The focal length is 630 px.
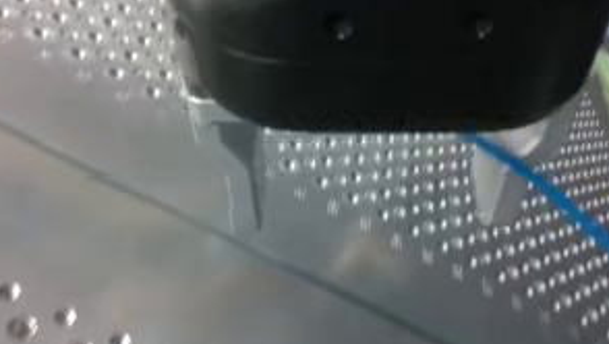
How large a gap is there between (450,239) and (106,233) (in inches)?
7.88

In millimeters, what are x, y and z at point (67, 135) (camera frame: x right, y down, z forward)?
(-103, -16, 277)

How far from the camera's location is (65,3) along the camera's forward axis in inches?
13.60

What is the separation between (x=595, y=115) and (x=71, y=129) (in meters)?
0.565

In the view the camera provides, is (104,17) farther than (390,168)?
No

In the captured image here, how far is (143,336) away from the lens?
22.6 centimetres

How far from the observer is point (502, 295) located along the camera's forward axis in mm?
351

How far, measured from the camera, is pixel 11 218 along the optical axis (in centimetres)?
23.5

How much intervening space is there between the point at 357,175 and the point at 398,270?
0.222 ft

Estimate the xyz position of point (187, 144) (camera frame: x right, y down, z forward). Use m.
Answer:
(-0.058, -0.014, 0.312)

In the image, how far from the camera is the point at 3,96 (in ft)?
0.904

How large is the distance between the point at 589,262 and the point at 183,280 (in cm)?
30.2

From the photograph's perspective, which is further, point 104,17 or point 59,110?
point 104,17

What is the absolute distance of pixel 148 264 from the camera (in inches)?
9.82

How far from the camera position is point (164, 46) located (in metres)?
0.362

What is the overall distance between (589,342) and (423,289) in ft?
0.383

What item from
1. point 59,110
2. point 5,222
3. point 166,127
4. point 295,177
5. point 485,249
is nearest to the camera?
point 5,222

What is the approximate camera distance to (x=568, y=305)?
37.6cm

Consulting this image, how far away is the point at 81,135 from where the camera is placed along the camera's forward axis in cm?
28.2

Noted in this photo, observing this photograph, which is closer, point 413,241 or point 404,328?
point 404,328

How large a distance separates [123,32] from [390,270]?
19.5cm

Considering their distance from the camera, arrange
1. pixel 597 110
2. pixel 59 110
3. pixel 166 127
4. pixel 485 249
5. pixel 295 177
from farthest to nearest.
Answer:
pixel 597 110 > pixel 485 249 > pixel 295 177 > pixel 166 127 > pixel 59 110

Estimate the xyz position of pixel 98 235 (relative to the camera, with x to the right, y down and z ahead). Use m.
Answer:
(-0.080, 0.025, 0.248)
